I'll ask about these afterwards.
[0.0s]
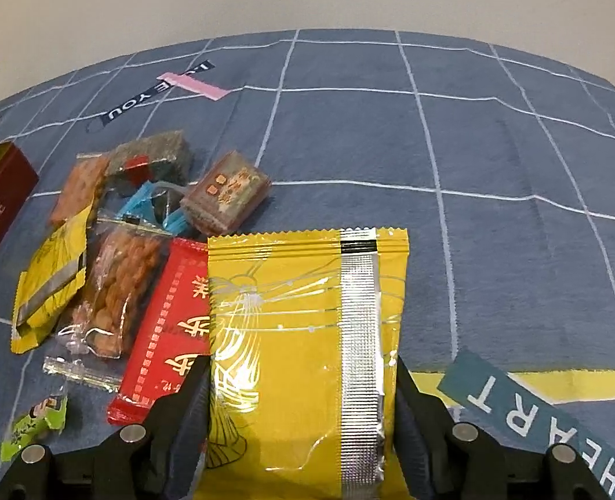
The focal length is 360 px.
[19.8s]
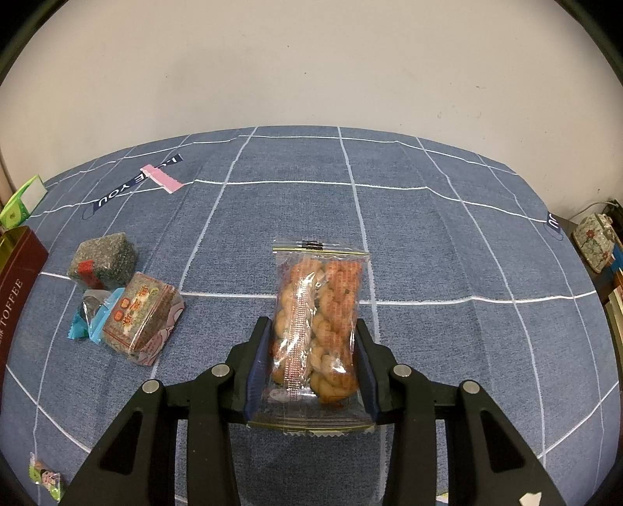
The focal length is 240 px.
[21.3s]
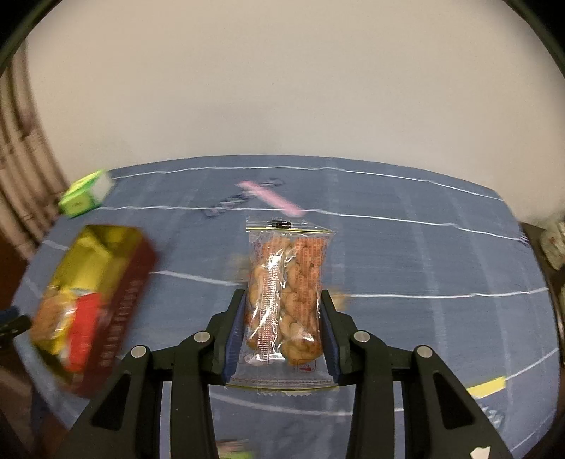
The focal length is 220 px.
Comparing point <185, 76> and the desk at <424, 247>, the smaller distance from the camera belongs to the desk at <424, 247>.
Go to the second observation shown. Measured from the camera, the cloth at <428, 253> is 16.7 cm away.
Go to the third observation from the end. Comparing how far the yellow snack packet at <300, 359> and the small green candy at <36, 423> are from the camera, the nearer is the yellow snack packet.
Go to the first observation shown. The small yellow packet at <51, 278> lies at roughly 17.1 cm from the camera.
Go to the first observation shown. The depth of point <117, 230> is 19.5 cm.
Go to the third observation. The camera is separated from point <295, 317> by 9.8 cm.
